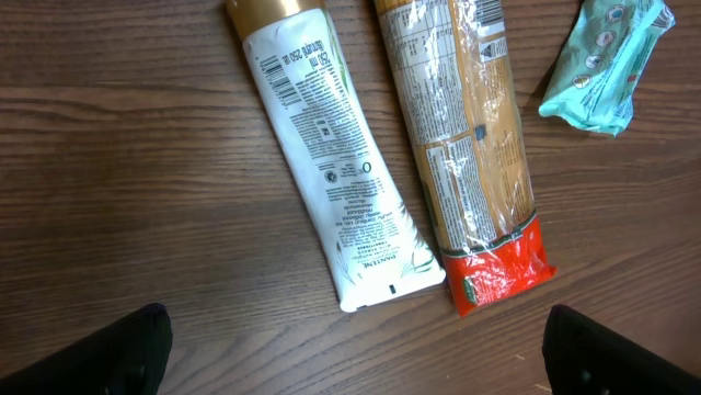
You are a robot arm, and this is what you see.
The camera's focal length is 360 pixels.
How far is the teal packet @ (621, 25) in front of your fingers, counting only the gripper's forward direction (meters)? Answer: 0.218 meters.
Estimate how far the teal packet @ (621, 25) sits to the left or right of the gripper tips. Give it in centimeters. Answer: 19.8 centimeters right.
